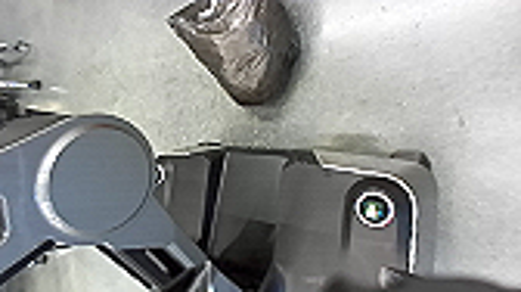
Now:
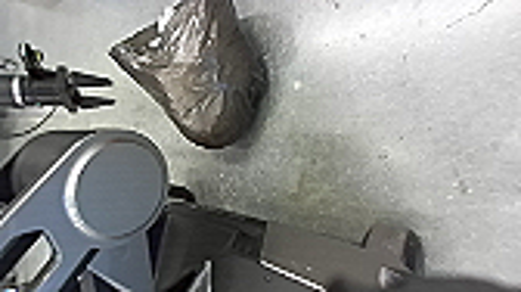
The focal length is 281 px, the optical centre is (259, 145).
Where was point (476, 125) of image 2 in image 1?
[472, 73]
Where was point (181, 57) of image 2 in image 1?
[237, 23]
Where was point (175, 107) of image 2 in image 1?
[226, 67]
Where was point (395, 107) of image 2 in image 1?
[409, 63]
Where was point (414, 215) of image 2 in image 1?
[424, 147]
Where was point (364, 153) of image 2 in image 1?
[384, 103]
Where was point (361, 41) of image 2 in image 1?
[382, 12]
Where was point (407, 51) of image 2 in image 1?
[420, 19]
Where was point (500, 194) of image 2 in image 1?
[489, 123]
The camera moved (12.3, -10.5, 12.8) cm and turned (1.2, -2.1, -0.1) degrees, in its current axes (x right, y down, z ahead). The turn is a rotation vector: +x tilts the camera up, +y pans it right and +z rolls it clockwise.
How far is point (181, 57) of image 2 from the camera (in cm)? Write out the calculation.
Same point in image 1: (237, 23)
Lens distortion: small
Without the rotation = (237, 23) rotated by (-1.2, 2.1, 0.1) degrees = (248, 30)
Parallax in x = 248 − 181 = 67 px
Pixels from centre = 248 − 259 = -11 px
Depth = (focal length × move right − pixels from centre × move ahead) ÷ parallax = (281 × 12.3 − (-11) × 12.8) ÷ 67 = (3456.3 − (-140.8)) ÷ 67 = 3597.1 ÷ 67 = 53.7 cm
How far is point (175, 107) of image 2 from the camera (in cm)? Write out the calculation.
Same point in image 1: (226, 67)
Lens distortion: small
Without the rotation = (226, 67) rotated by (-1.2, 2.1, 0.1) degrees = (237, 74)
Parallax in x = 237 − 175 = 62 px
Pixels from centre = 237 − 259 = -22 px
Depth = (focal length × move right − pixels from centre × move ahead) ÷ parallax = (281 × 12.3 − (-22) × 12.8) ÷ 62 = (3456.3 − (-281.6)) ÷ 62 = 3737.9 ÷ 62 = 60.3 cm
